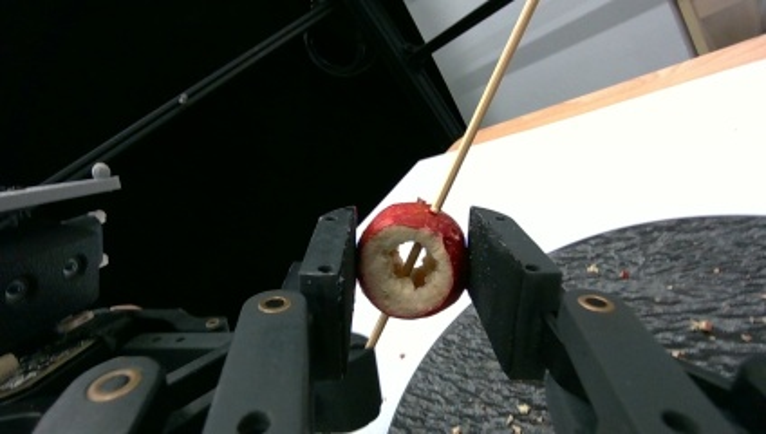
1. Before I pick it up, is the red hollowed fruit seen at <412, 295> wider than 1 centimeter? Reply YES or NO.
YES.
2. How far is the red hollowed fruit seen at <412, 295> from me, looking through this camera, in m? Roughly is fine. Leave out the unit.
0.10
